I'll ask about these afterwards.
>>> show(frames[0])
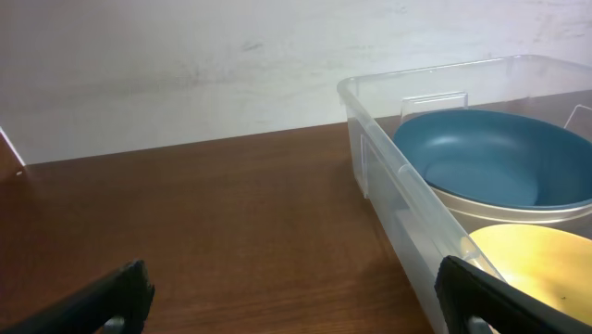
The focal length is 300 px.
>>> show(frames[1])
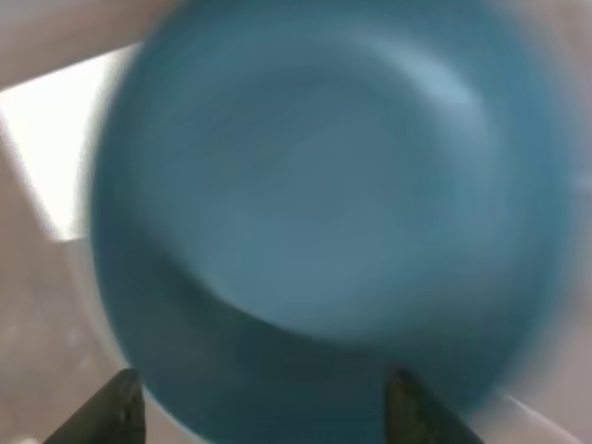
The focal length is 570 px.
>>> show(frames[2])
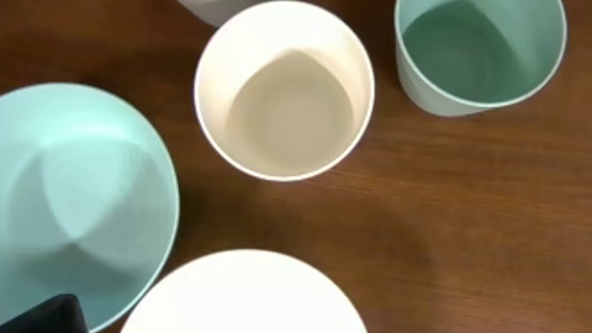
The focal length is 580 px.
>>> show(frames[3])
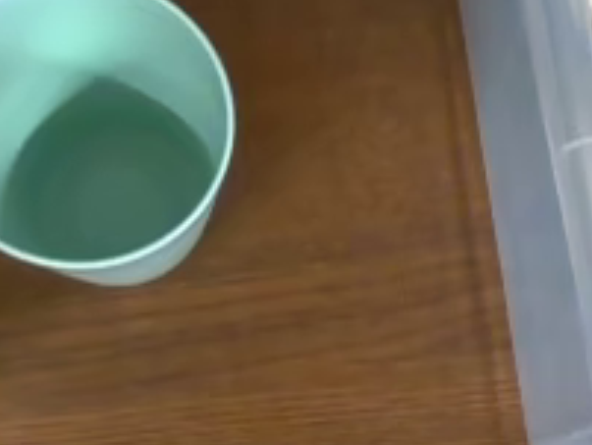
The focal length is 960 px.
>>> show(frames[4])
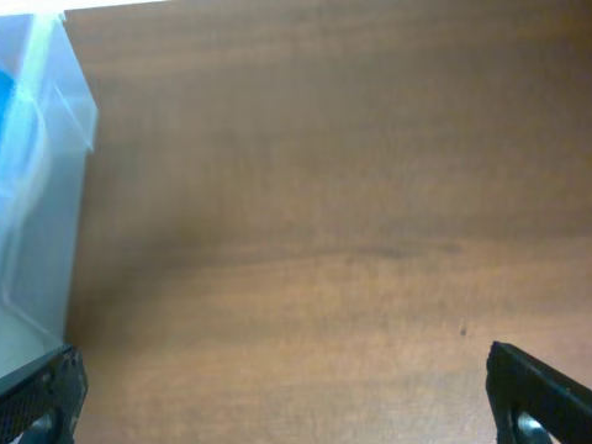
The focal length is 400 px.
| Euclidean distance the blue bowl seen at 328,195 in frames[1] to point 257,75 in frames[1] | 2.5 in |
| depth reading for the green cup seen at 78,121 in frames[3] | 12.3 in |
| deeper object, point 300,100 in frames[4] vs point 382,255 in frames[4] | point 300,100 in frames[4] |
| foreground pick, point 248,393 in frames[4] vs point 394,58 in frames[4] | point 248,393 in frames[4] |
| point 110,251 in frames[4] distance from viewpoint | 14.1 in |
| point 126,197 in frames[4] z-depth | 15.1 in |
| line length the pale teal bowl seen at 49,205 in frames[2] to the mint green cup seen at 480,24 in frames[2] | 10.1 in |
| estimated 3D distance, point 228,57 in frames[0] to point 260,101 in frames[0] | 3.9 in |
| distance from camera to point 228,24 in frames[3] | 13.4 in |
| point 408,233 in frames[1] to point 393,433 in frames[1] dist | 7.7 in |
